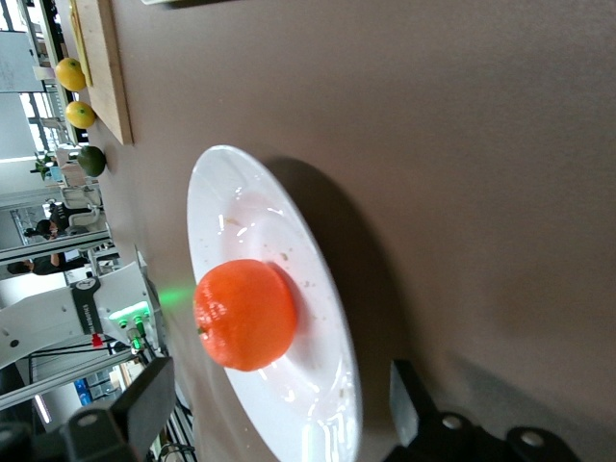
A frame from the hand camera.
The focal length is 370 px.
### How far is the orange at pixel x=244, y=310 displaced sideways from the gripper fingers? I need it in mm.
27 millimetres left, roughly.

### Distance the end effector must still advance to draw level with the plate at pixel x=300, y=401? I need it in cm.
Roughly 7.7 centimetres.

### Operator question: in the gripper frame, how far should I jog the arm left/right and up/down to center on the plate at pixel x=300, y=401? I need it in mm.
You'd move 5 millimetres right and 62 millimetres down.

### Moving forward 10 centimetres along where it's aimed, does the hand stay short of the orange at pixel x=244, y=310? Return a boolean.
False

